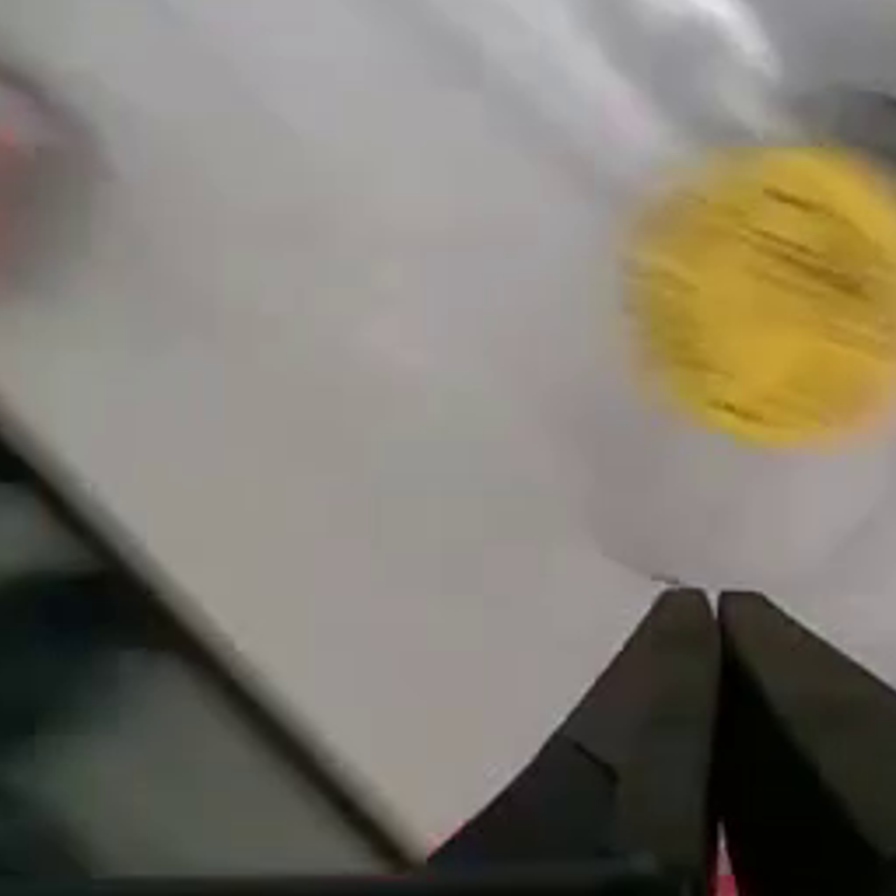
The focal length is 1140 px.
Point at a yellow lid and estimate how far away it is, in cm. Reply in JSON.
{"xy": [785, 295], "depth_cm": 17.5}
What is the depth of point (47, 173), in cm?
34.3
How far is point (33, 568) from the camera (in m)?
0.421
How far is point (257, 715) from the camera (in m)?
0.411
